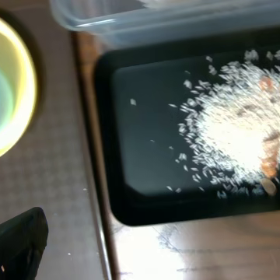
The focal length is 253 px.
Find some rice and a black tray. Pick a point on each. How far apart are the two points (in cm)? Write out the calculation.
Rice: pixel (240, 128), depth: about 29.2 cm
Black tray: pixel (125, 179), depth: about 30.6 cm
Gap across the image: about 14.9 cm
Depth gap = 30.6 - 29.2 = 1.4 cm
Total distance = sqrt(gap across the image^2 + depth gap^2) = sqrt(14.9^2 + 1.4^2) = 15.0 cm
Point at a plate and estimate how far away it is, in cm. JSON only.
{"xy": [19, 102], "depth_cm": 30.6}
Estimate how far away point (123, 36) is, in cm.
23.4
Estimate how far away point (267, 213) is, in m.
0.300
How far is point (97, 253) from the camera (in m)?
0.313
